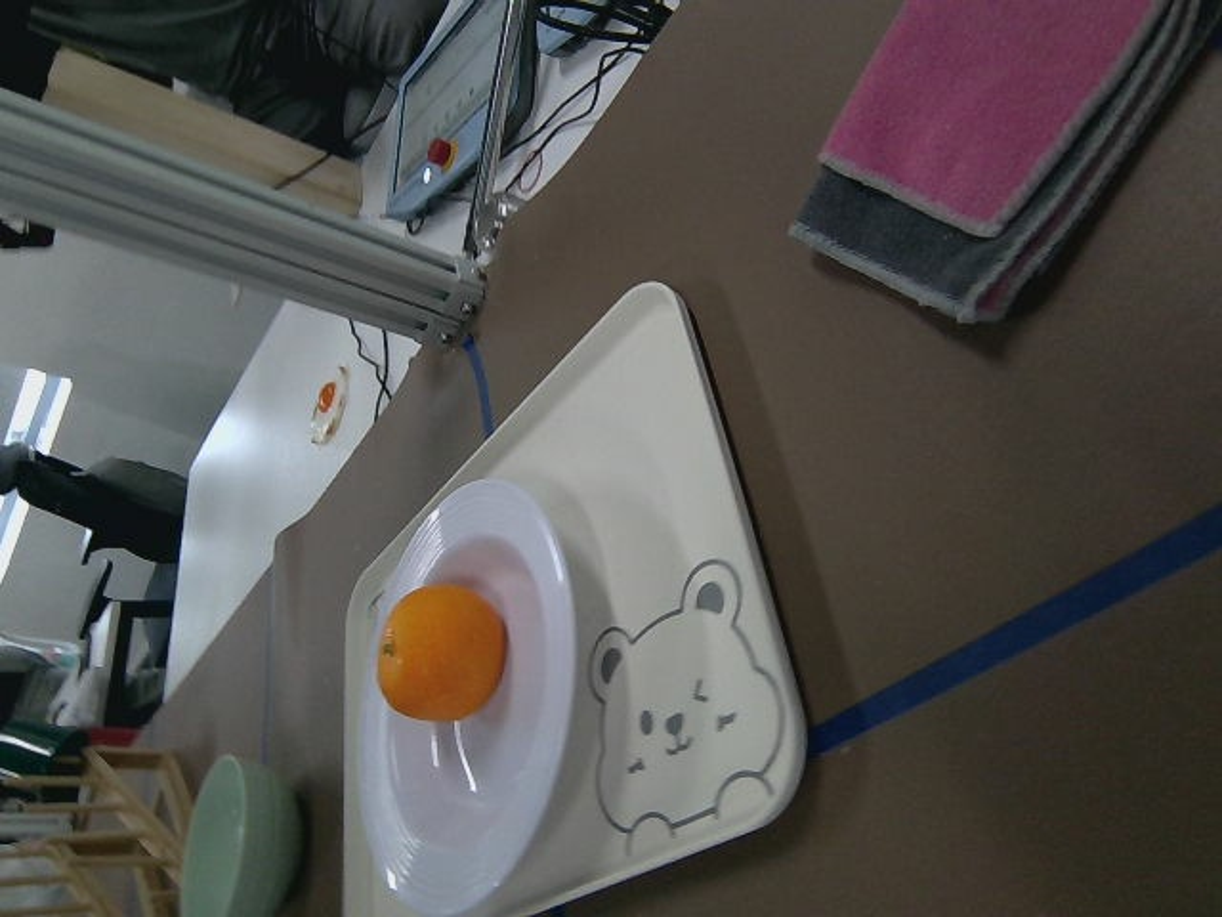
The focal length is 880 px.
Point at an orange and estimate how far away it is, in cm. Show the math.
Location: (443, 635)
Endpoints: (442, 585), (442, 719)
Size in the image = 719 - 585 = 134 px
True size ≈ 7.3 cm
Distance from the camera = focal length · true size / size in the image = 880 · 7.3 / 134 = 47.9 cm
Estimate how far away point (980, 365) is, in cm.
30.2
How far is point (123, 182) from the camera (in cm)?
48.9
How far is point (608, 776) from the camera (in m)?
0.406
